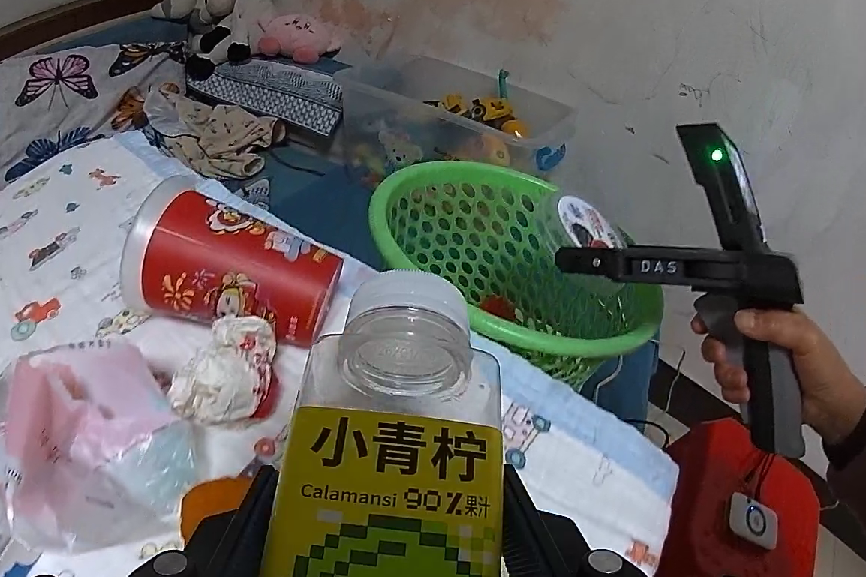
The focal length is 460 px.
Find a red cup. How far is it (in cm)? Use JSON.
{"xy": [198, 259], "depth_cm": 23.0}
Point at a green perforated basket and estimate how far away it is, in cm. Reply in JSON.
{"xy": [461, 221], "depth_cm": 49.0}
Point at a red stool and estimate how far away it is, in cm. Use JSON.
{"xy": [720, 462], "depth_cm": 49.5}
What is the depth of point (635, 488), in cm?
24.0
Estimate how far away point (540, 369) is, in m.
0.303
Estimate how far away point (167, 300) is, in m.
0.241
